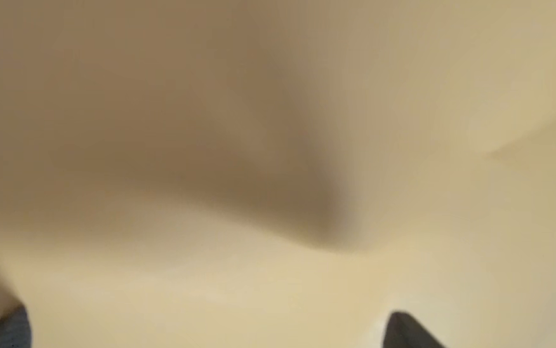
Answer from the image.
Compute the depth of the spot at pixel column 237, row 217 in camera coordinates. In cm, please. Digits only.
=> 10.3
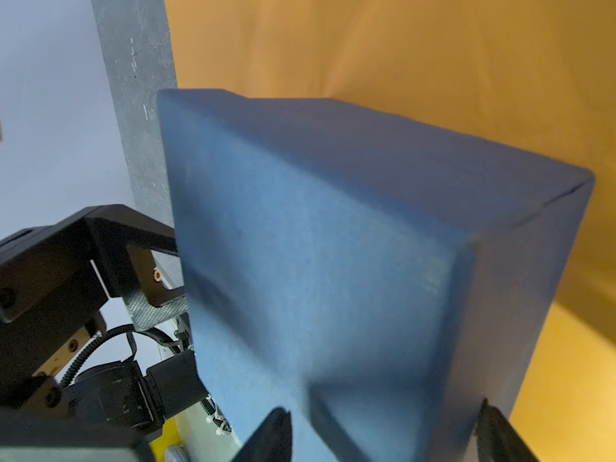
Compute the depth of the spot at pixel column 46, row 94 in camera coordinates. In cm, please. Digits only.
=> 56.1
